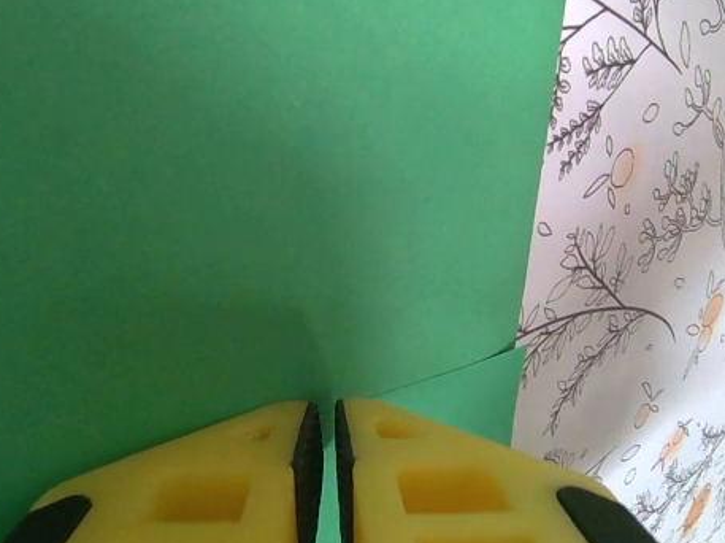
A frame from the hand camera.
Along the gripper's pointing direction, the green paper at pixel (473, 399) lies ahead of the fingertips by 0.021 m.
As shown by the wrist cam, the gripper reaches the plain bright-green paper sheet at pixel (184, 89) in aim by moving up.
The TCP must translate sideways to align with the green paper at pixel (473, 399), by 0.029 m to the right.
